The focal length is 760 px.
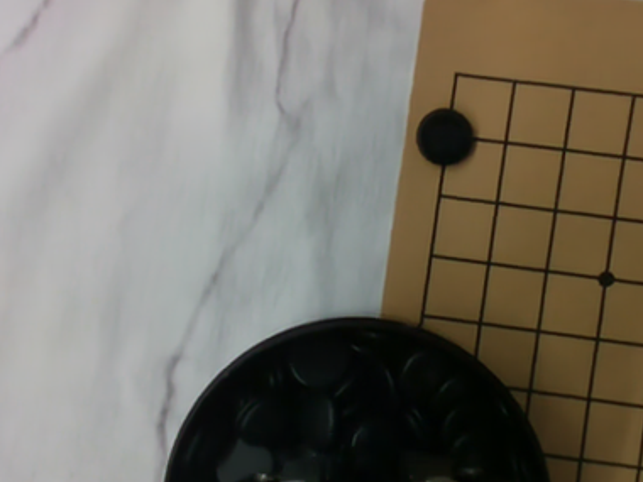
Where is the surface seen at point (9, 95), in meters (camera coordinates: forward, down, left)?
(0.307, -0.056, 0.119)

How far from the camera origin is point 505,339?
0.290 metres

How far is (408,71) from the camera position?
293 millimetres

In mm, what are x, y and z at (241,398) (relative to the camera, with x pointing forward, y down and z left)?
(259, 53, 27)

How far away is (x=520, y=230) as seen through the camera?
0.949ft

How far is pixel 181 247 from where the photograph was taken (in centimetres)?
30.1

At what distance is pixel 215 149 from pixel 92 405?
11.0cm

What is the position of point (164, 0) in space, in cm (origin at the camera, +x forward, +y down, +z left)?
(30.1, -9.2, 5.9)

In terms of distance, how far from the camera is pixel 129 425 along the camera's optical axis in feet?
0.993

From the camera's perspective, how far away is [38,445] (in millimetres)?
306

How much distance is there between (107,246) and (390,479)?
14.0cm

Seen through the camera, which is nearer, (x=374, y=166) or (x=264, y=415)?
(x=264, y=415)

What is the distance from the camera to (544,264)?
28.8 cm

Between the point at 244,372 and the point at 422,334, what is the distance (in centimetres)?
6.1

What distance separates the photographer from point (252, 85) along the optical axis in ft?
0.977

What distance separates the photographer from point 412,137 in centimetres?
29.3

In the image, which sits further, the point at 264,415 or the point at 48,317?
the point at 48,317

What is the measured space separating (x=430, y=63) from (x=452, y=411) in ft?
0.432

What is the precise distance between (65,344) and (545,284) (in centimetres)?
18.7

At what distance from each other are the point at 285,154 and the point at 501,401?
0.405ft

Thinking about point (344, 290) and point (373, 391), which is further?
point (344, 290)
